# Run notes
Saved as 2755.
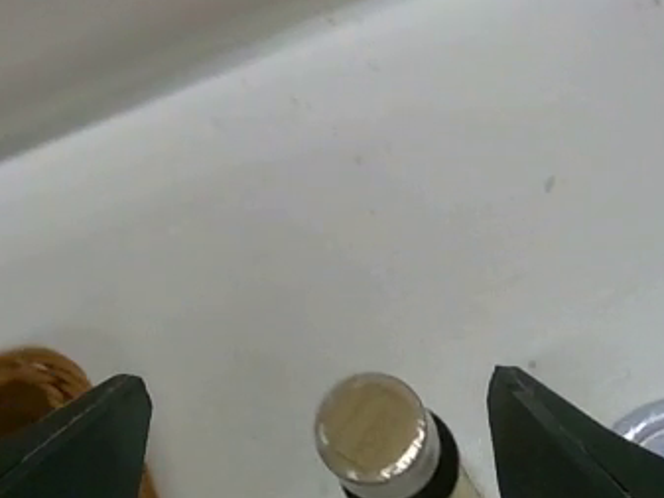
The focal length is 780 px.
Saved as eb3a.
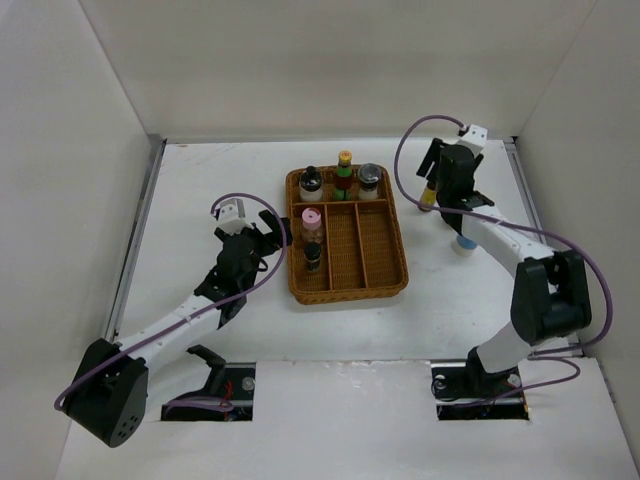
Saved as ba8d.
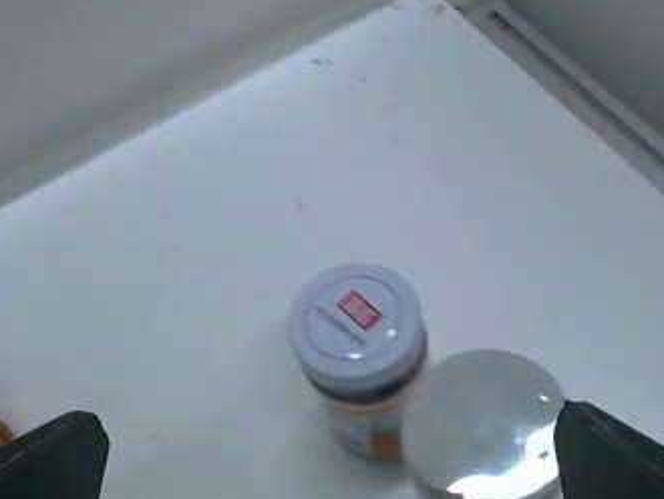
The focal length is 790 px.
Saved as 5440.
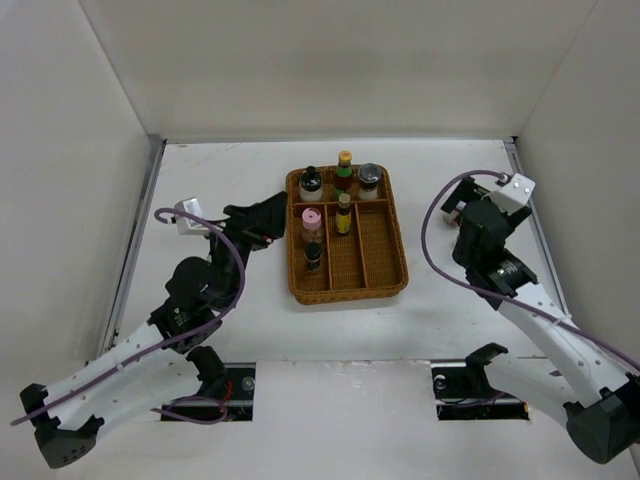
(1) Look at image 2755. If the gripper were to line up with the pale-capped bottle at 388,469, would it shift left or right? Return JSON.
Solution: {"estimate": "right"}
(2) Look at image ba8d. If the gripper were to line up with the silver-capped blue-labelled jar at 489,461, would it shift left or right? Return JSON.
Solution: {"estimate": "right"}
